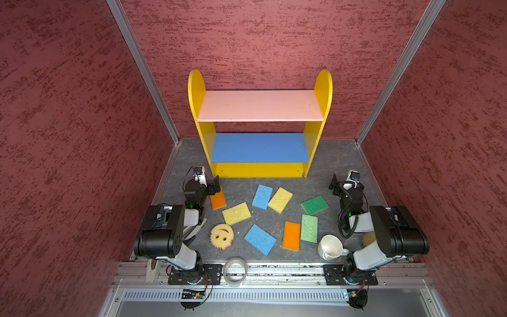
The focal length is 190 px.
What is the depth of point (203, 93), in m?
0.85
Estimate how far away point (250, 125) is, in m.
1.18
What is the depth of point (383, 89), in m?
1.00
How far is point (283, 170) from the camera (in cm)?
107.2
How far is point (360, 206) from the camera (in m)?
0.71
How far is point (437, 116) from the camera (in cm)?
73.1
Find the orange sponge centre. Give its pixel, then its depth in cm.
(291, 233), 85.0 cm
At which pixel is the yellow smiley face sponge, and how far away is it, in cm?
(223, 232), 82.7 cm
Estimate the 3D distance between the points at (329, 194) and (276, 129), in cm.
50.1
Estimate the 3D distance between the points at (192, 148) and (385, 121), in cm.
111.8
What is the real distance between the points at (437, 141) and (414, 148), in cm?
11.1
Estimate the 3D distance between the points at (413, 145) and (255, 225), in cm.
78.7
